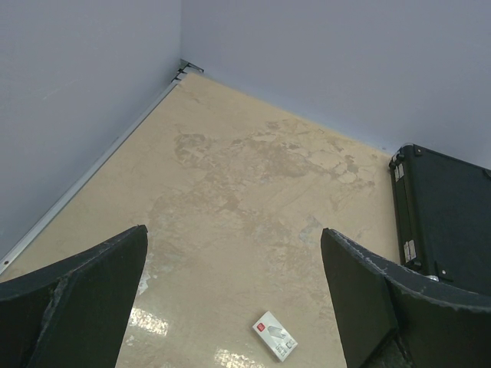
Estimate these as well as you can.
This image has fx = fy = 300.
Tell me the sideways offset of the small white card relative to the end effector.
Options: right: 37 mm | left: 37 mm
right: 37 mm

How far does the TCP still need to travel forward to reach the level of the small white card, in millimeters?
29 mm

